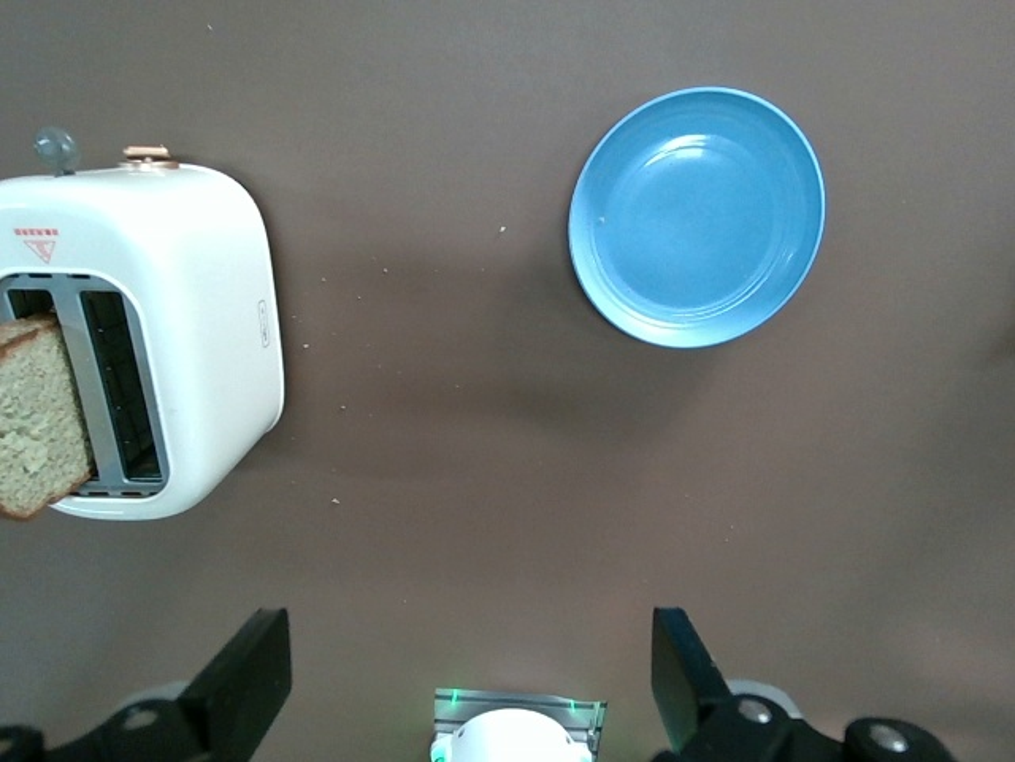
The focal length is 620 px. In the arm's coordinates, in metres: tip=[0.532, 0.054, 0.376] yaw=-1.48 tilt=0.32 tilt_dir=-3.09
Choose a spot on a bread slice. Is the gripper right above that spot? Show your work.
Bread slice: pixel (43, 435)
Spot straight below the gripper: (505, 280)
Gap right in the image ≈ -0.274 m
Gap up in the image ≈ -0.044 m
Image right, in the arm's axes = (cos(yaw), sin(yaw)) = (cos(-1.48), sin(-1.48)) = (0.091, -0.996)
Image up, in the arm's axes = (-sin(yaw), cos(yaw)) = (0.996, 0.091)
Move = gap right * image right + gap up * image up = -0.274 * (0.091, -0.996) + (-0.044) * (0.996, 0.091) = (-0.069, 0.269) m
Goal = tip + move = (0.532, 0.054) + (-0.069, 0.269) = (0.463, 0.323) m
Length of the move = sqrt((-0.069)^2 + 0.269^2) = 0.278 m
Lined up (within 0.02 m)? 0.278 >= 0.02, so no
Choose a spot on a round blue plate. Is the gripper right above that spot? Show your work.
Round blue plate: pixel (695, 226)
Spot straight below the gripper: (505, 280)
Gap right in the image ≈ 0.155 m
Gap up in the image ≈ 0.043 m
Image right, in the arm's axes = (cos(yaw), sin(yaw)) = (cos(-1.48), sin(-1.48)) = (0.091, -0.996)
Image up, in the arm's axes = (-sin(yaw), cos(yaw)) = (0.996, 0.091)
Move = gap right * image right + gap up * image up = 0.155 * (0.091, -0.996) + 0.043 * (0.996, 0.091) = (0.057, -0.150) m
Goal = tip + move = (0.532, 0.054) + (0.057, -0.150) = (0.589, -0.096) m
Length of the move = sqrt(0.057^2 + (-0.150)^2) = 0.160 m
Lined up (within 0.02 m)? 0.160 >= 0.02, so no
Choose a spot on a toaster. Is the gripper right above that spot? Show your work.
Toaster: pixel (146, 254)
Spot straight below the gripper: (505, 280)
Gap right in the image ≈ -0.201 m
Gap up in the image ≈ 0.056 m
Image right, in the arm's axes = (cos(yaw), sin(yaw)) = (cos(-1.48), sin(-1.48)) = (0.091, -0.996)
Image up, in the arm's axes = (-sin(yaw), cos(yaw)) = (0.996, 0.091)
Move = gap right * image right + gap up * image up = -0.201 * (0.091, -0.996) + 0.056 * (0.996, 0.091) = (0.037, 0.205) m
Goal = tip + move = (0.532, 0.054) + (0.037, 0.205) = (0.569, 0.259) m
Length of the move = sqrt(0.037^2 + 0.205^2) = 0.208 m
Lined up (within 0.02 m)? 0.208 >= 0.02, so no
